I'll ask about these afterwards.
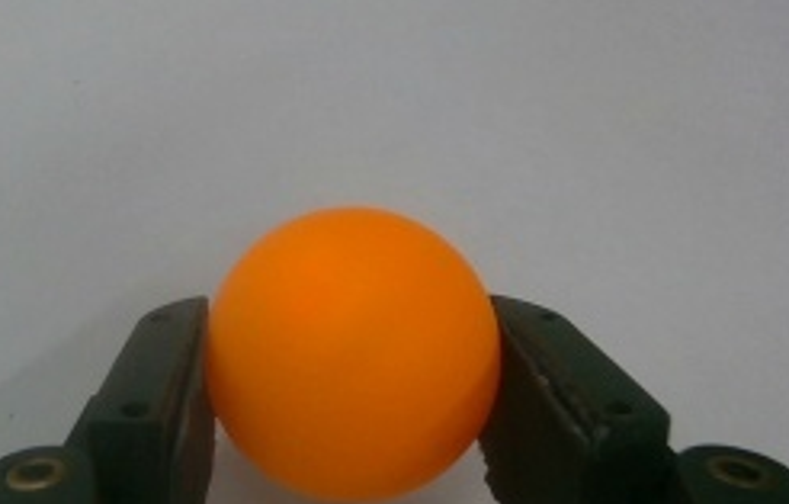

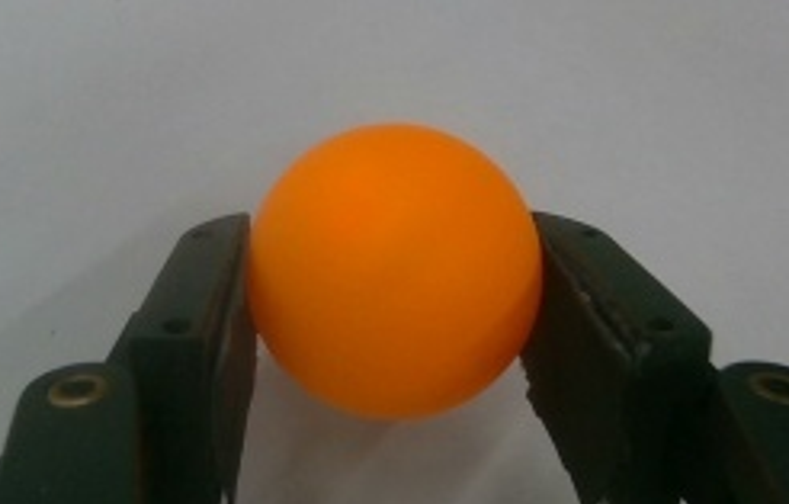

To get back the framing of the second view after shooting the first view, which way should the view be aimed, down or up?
down

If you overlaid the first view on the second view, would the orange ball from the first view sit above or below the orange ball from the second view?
below

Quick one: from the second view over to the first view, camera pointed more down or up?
up

